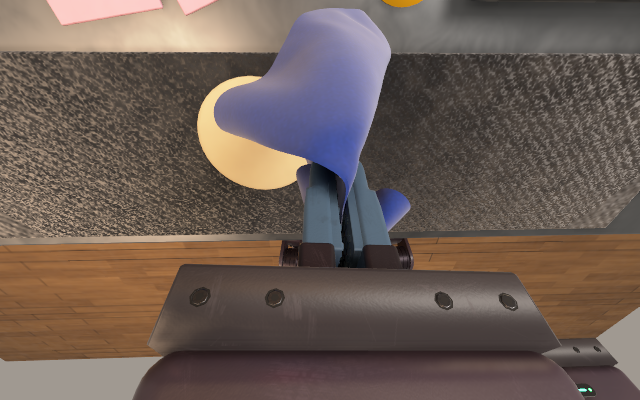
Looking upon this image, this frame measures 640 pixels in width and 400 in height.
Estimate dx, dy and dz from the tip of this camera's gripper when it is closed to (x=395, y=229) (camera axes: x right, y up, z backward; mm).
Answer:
(138, -64, -342)

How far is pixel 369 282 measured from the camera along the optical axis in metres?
0.065

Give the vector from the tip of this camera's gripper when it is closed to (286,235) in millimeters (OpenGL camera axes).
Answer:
(-73, -77, -354)

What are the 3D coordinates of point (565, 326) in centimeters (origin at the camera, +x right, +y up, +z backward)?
(238.4, -122.8, -238.7)

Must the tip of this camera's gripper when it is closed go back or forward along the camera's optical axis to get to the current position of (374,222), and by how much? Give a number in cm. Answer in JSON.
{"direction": "back", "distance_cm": 4.2}

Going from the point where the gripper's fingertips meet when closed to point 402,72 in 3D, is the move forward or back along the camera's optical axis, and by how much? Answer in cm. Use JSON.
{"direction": "forward", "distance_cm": 18.1}

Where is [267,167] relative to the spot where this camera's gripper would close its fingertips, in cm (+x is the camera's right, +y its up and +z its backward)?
(-8.8, 4.3, -24.9)

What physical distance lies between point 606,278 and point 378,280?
2984mm

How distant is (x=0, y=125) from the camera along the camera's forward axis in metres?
0.335

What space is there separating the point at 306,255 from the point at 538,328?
0.202ft

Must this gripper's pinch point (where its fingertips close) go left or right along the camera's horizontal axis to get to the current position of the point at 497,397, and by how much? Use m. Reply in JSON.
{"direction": "right", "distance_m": 0.029}

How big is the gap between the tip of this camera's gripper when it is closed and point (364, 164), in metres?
0.269

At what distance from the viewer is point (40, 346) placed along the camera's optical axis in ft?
7.524

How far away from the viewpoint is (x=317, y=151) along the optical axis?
0.296ft

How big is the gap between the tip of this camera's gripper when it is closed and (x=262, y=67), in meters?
0.246

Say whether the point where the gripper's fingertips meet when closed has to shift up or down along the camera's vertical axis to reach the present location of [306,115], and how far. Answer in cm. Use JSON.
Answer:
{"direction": "up", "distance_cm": 2.8}

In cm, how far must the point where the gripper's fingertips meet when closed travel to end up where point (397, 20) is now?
27.0

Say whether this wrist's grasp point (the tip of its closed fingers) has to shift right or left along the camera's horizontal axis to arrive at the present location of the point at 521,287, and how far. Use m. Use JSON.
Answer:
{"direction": "right", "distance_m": 0.049}

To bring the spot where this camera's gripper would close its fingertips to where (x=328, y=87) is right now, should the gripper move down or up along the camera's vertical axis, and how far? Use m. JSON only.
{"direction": "up", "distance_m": 0.043}

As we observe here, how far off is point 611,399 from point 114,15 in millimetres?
566
